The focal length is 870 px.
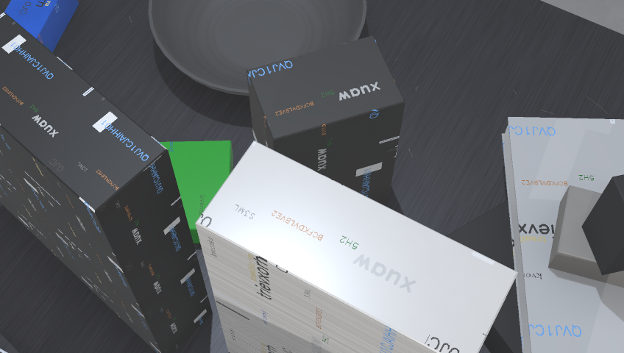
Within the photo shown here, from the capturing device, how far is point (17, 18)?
0.78 metres

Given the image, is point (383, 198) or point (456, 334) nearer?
point (456, 334)

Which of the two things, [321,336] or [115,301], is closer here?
[321,336]

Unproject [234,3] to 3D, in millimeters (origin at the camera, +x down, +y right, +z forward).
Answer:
(-165, -74, 833)

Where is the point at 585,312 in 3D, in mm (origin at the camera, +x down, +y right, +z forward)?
(96, 192, 616)

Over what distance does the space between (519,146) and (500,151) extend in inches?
3.01

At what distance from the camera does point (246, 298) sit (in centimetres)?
53.4

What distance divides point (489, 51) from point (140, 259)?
425 mm

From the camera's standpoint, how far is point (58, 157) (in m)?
0.46

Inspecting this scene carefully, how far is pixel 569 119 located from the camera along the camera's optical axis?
69.4 centimetres

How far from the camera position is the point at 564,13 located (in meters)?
0.83

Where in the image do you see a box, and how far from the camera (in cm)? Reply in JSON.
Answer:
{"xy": [332, 114], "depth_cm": 59.3}

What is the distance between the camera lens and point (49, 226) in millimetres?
610

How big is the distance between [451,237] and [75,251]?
279 mm

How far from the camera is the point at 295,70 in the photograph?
61.1cm

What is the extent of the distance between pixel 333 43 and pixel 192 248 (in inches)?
11.60

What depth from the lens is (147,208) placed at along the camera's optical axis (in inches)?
19.31

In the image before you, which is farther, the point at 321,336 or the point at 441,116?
the point at 441,116
